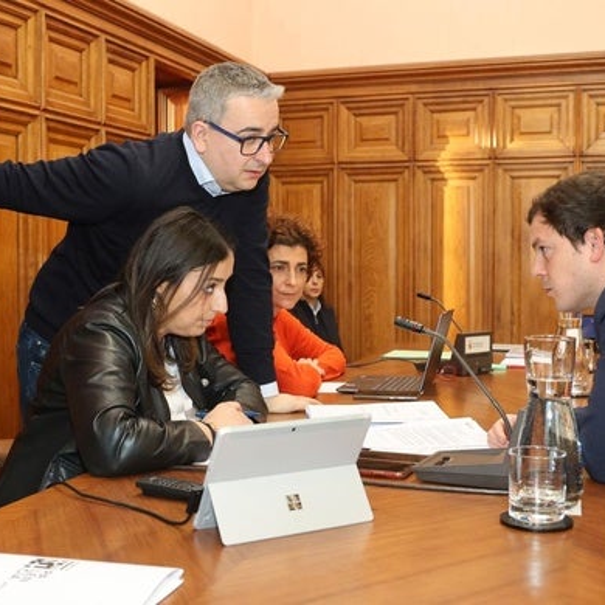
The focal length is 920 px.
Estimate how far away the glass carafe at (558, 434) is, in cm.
127.8
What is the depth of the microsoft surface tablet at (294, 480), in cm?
118.2
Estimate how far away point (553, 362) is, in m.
2.148
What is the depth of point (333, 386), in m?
2.659
